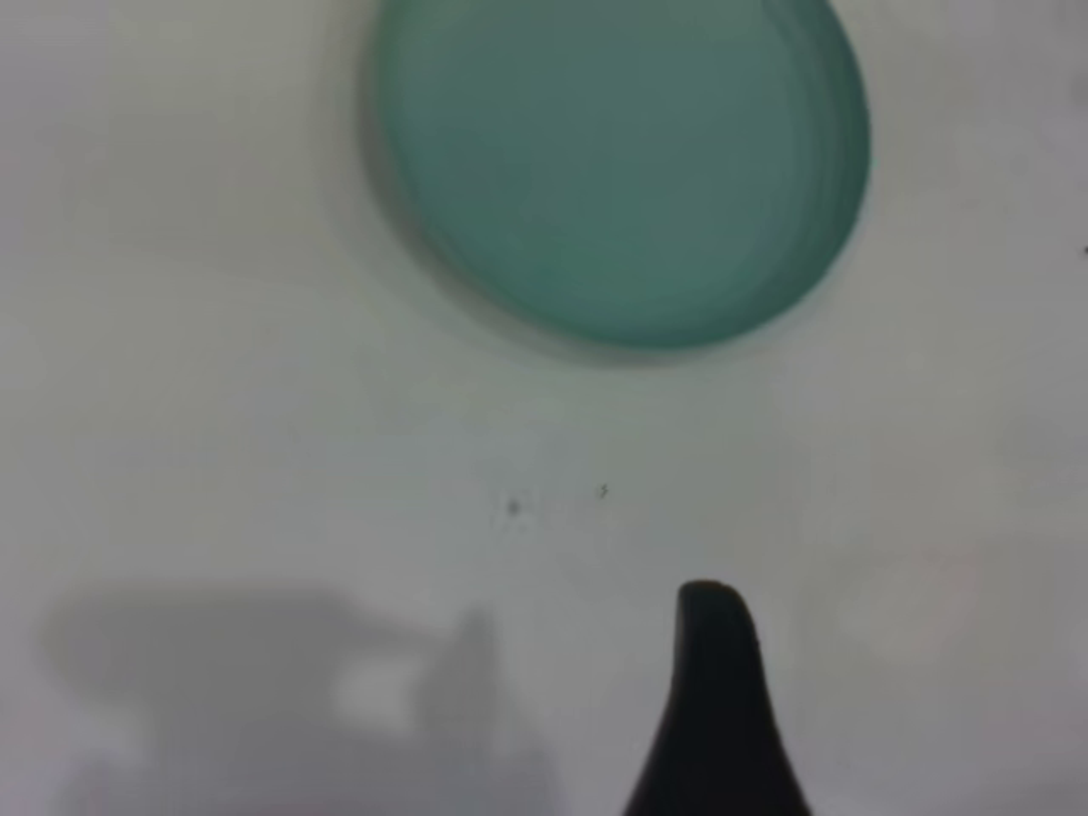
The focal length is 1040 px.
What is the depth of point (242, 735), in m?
0.338
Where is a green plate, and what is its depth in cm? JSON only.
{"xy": [640, 169], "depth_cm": 41.2}
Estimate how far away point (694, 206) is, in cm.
41.5
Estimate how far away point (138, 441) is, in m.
0.347
